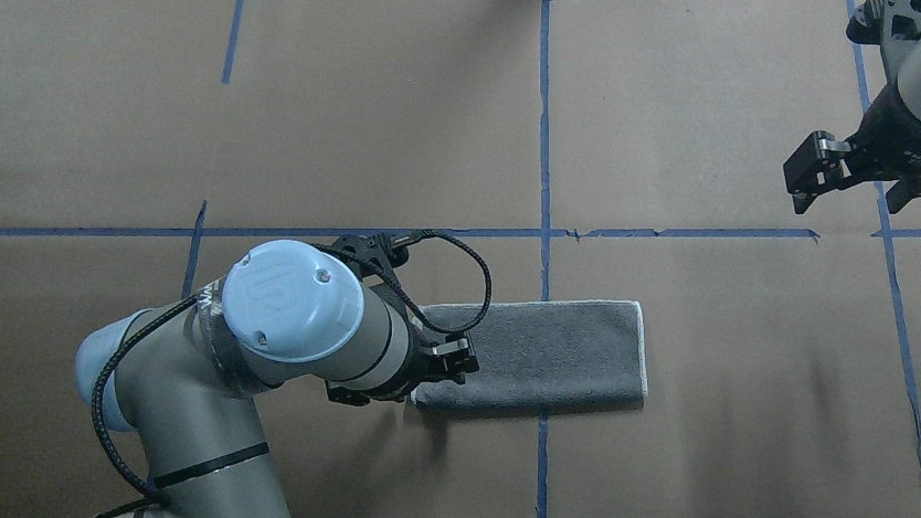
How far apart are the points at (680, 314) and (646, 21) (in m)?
0.412
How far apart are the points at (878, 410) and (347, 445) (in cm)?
56.4
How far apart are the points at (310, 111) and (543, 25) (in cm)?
31.6
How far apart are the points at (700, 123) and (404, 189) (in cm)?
37.0
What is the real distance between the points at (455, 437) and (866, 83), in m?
0.673
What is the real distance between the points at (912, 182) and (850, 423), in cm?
27.7
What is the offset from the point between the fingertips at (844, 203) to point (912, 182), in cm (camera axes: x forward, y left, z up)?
-6.9, -3.3, 0.7
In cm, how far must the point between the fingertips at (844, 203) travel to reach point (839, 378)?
21.0
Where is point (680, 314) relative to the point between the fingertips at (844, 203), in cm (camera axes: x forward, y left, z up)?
13.4, 13.4, -10.2
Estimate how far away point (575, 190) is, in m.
0.921
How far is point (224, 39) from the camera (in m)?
0.988
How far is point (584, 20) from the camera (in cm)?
101.2
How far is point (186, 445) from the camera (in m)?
0.502
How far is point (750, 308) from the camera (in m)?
0.865
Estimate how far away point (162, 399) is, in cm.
50.3
